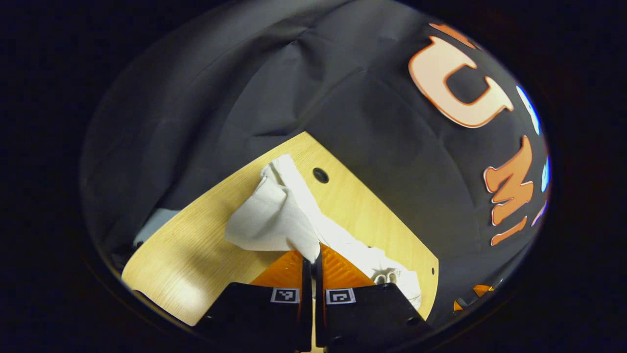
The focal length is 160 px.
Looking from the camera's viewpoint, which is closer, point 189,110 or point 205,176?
point 189,110

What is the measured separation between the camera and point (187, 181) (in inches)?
21.30

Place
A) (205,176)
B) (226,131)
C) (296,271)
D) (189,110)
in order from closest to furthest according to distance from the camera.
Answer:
(296,271) → (189,110) → (226,131) → (205,176)

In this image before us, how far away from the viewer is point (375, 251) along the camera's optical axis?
14.03 inches

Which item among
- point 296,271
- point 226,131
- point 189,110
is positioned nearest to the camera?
point 296,271

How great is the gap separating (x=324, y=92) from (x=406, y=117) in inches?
9.90

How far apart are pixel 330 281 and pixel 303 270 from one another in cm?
2.0

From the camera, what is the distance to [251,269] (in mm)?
184

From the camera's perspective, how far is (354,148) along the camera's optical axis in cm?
48.6

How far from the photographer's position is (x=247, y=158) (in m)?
0.485

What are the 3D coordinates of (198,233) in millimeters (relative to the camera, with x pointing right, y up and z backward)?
(-169, -91, -170)

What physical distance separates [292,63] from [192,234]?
0.492 metres

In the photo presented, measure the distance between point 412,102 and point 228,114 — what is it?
0.518 m

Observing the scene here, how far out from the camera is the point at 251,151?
18.35 inches

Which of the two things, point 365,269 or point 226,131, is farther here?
point 226,131

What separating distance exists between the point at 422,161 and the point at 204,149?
2.375ft

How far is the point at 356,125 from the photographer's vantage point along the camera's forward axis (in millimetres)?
432

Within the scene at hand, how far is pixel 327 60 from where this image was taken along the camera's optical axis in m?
0.320

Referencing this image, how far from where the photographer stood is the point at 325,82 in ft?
1.227

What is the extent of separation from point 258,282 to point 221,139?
0.496 meters

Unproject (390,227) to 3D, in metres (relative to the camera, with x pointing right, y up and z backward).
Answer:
(0.285, -0.205, -0.502)

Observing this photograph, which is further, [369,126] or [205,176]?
[205,176]

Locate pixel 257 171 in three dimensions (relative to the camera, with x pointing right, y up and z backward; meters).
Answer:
(-0.116, 0.018, -0.314)
